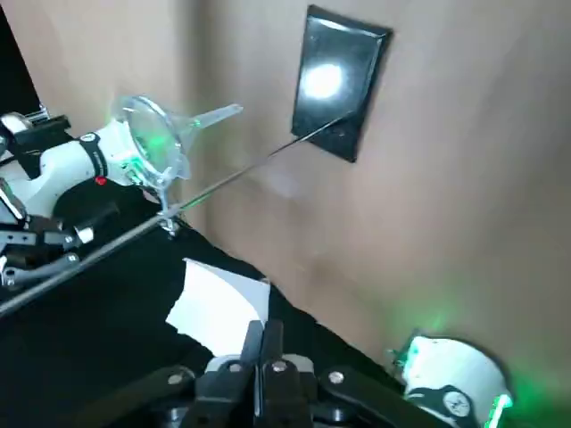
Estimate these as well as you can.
In this picture, how far from the camera is the spot at pixel (x=157, y=230)? Roughly 106.4 centimeters.
Quick check: how far is the paper at (x=219, y=302) from the funnel at (x=152, y=143)? Roughly 21.2 centimeters.
what is distance of the funnel at (x=152, y=143) to the camera Roughly 32.7 centimeters.
distance from camera to the paper at (x=219, y=302)? Roughly 17.4 centimeters.
How far is the spot at pixel (x=70, y=53) from me, looking through this camera? Roughly 102.2 centimeters.
Along the optical axis, what's the offset from the spot at pixel (x=249, y=56) to the spot at pixel (x=256, y=160)? Roughly 12.8 centimeters.
How far from the camera would you say the spot at pixel (x=112, y=281) is? Roughly 94.4 centimeters.
So which is further, the spot at pixel (x=217, y=69) or the spot at pixel (x=306, y=336)? The spot at pixel (x=306, y=336).
